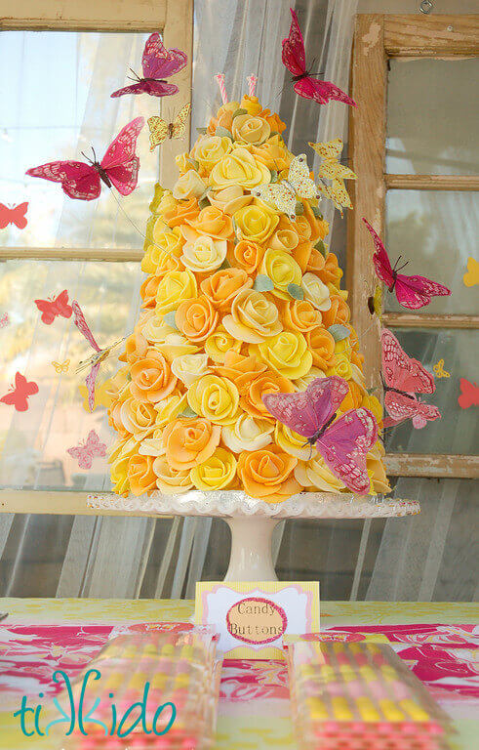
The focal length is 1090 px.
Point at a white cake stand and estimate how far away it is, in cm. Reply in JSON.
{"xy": [254, 519], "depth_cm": 103.5}
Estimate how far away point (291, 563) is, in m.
1.438
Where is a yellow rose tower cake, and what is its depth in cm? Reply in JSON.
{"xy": [235, 327], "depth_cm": 97.9}
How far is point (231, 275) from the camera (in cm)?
100.2
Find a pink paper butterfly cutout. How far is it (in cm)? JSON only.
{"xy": [97, 171], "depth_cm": 114.2}
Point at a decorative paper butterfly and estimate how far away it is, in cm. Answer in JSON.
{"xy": [328, 431], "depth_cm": 93.3}
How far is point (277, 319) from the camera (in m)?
0.997
